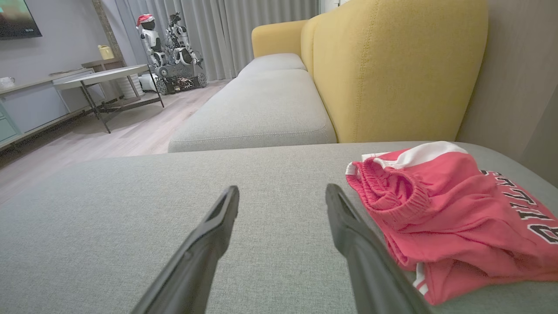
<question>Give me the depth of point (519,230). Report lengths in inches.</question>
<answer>About 7.0 inches.</answer>
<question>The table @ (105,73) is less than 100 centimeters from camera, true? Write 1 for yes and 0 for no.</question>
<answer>0</answer>
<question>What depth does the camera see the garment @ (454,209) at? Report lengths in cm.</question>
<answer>About 19.4 centimeters.</answer>
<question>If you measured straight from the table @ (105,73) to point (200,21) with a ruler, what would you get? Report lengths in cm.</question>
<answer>About 198.5 centimeters.</answer>
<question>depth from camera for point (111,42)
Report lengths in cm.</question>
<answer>About 273.0 centimeters.</answer>
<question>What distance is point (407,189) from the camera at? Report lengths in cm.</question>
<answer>About 22.3 centimeters.</answer>
